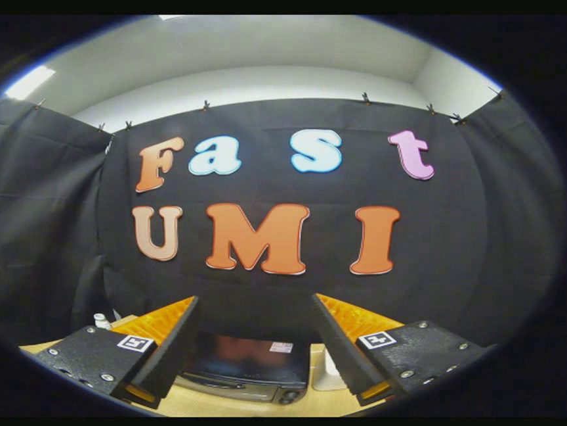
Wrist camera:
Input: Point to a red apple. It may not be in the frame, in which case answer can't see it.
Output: can't see it
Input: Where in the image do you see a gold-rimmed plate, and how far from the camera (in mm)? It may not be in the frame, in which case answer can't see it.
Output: can't see it
